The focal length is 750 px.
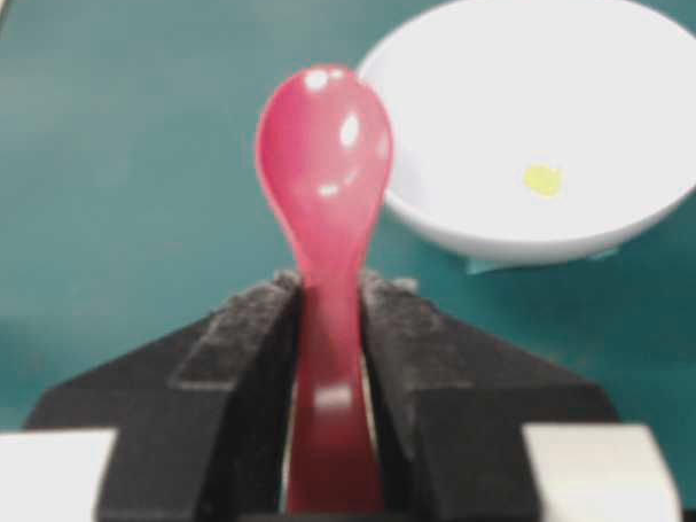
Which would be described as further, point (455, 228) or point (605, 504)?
point (455, 228)

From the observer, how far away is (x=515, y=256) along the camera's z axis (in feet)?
0.923

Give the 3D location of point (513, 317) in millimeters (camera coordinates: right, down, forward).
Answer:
(73, 25, 329)

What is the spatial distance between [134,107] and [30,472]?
407 mm

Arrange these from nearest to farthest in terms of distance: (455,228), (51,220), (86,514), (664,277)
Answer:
(86,514) < (455,228) < (664,277) < (51,220)

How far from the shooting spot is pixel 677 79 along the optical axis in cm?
31.9

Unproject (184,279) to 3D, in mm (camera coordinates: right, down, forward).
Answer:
(-82, 9, 371)

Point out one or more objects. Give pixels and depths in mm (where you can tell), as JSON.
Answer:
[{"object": "scoop", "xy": [325, 158]}, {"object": "block", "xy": [540, 180], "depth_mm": 342}]

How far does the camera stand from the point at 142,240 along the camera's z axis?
1.272 ft

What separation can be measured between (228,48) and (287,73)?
50mm

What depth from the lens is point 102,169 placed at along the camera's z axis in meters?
0.420

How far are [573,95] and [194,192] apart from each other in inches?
7.95

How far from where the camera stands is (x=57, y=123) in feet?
1.477

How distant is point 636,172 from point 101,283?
0.262 metres

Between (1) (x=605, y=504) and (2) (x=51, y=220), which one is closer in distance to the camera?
(1) (x=605, y=504)

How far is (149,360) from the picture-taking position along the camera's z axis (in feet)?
0.321

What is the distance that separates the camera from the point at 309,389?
14.9 cm

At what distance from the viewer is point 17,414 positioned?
331mm
